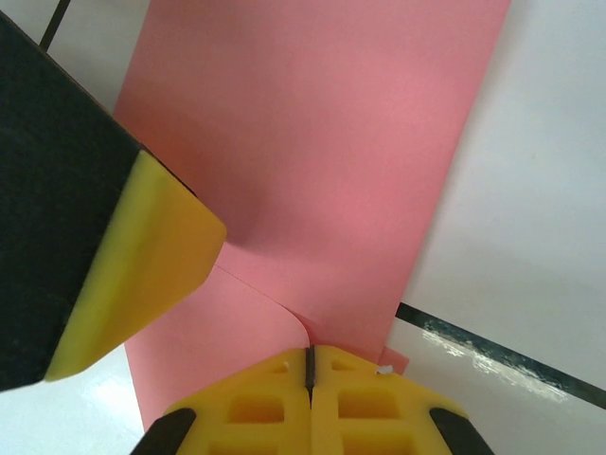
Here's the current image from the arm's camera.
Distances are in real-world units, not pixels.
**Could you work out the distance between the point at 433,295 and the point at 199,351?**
64 mm

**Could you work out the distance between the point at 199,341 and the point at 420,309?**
59 mm

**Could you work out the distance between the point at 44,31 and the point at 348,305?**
130 mm

